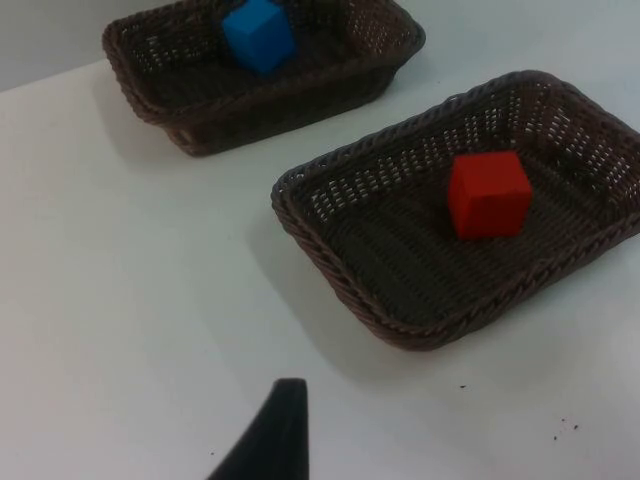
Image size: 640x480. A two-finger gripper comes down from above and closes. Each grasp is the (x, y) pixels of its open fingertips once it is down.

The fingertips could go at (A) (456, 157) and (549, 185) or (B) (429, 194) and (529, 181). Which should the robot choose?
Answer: B

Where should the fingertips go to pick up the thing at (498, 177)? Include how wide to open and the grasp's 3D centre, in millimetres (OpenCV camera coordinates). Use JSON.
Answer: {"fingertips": [[442, 181], [536, 212]], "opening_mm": 81, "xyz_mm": [136, -46, 509]}

